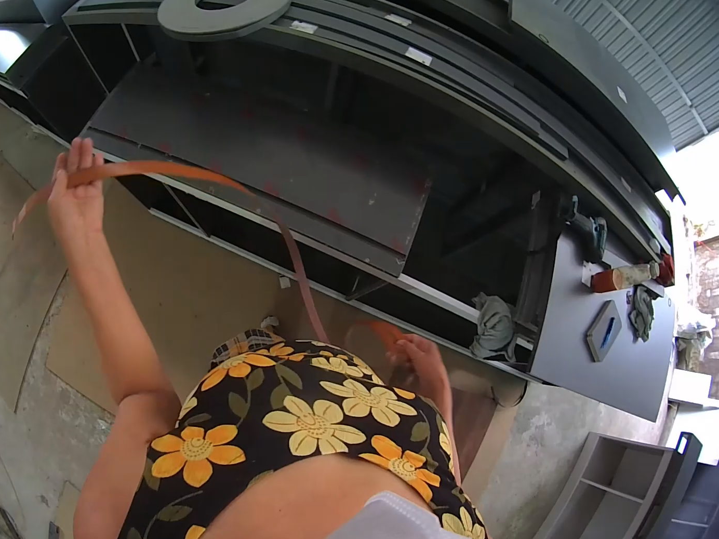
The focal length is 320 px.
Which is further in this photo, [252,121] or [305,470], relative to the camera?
[252,121]

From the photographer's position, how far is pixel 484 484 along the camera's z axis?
120.8 cm

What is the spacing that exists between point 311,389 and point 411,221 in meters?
0.558

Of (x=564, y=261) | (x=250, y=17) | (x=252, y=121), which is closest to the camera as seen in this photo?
(x=250, y=17)

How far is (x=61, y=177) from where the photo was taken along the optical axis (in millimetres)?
241

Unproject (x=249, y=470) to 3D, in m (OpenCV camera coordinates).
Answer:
(-0.069, 0.135, 0.174)

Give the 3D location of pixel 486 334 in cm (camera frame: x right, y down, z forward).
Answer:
(32.6, 16.2, 76.1)

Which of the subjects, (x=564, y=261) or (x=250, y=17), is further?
(x=564, y=261)

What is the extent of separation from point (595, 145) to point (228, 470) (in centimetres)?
104.2

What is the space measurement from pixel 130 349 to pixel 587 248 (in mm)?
955

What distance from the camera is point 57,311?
0.984 meters

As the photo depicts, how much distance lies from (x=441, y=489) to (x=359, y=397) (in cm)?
11.9

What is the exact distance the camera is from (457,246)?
54.87 inches

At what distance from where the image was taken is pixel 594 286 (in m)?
0.672

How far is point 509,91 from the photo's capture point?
655 millimetres

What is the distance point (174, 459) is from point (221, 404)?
6.9 cm

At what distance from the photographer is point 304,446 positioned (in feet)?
0.686

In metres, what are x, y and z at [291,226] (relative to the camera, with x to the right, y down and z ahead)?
(-0.151, -0.097, 0.703)

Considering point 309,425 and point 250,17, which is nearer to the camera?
point 309,425

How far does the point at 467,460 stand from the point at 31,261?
229.2 centimetres

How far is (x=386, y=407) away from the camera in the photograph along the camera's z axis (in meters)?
0.287

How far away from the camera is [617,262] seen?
2.285 feet

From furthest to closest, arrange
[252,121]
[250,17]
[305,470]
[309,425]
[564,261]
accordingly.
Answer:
[252,121] > [564,261] > [250,17] > [309,425] > [305,470]
